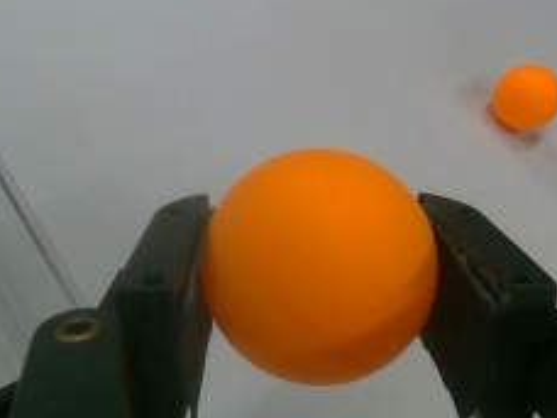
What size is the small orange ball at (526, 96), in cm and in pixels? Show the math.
Physical span ≈ 3.8 cm
Opposite edges: (505, 75), (550, 120)
Span in the image = sqrt((550 - 505)^2 + (120 - 75)^2) = 64 px
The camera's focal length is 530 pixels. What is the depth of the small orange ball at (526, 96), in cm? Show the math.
Distance = focal length * physical span / span in the image = 530 * 3.8 / 64 = 31.5 cm
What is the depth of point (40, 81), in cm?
25.5
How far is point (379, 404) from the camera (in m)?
0.211
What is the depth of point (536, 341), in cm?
6.3
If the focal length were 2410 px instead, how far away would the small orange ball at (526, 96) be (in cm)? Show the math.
Distance = focal length * physical span / span in the image = 2410 * 3.8 / 64 = 143.1 cm
